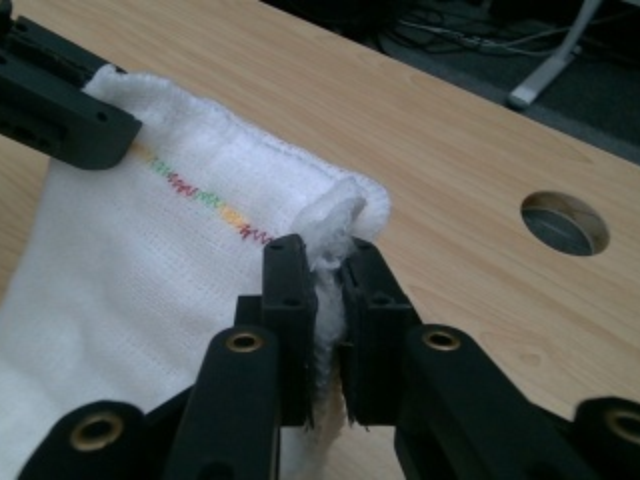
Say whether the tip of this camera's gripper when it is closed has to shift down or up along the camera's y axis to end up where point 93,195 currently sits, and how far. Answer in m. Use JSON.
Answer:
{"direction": "up", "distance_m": 0.023}

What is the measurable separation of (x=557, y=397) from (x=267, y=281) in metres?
0.175

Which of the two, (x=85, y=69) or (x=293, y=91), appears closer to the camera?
(x=85, y=69)

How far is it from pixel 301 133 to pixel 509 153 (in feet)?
0.454

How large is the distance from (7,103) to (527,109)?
162.7cm

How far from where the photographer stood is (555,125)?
4.768 ft

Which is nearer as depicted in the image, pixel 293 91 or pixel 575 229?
pixel 575 229

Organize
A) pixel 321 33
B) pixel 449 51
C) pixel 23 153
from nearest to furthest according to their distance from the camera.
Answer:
pixel 23 153 < pixel 321 33 < pixel 449 51

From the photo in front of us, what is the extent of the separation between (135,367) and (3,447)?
65mm

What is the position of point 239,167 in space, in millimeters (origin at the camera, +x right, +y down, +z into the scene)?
(-21, -19, 109)

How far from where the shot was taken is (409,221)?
25.2cm

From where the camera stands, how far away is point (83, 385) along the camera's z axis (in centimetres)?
13.9

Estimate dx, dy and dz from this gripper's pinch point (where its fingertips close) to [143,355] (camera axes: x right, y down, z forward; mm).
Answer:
(-51, 25, 11)

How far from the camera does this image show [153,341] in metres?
0.120

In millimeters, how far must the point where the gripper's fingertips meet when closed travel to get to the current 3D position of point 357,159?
177

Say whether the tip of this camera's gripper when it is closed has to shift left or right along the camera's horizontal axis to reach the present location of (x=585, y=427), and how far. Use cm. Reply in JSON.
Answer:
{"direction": "right", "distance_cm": 3.4}

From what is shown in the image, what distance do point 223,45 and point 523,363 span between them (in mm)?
307

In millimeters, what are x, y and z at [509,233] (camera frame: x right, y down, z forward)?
(106, -4, 255)

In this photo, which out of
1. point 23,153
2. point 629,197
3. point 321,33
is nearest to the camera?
point 23,153

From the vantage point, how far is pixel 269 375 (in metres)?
0.061

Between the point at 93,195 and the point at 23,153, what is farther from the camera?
the point at 23,153

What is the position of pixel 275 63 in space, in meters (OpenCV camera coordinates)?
(-0.036, -0.138, 0.336)

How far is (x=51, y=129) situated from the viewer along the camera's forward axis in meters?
0.113

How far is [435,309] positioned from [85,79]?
0.178m

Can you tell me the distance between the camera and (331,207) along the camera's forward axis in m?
0.097

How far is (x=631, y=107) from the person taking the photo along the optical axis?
155.8 centimetres

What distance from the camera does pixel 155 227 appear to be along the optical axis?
0.427 feet
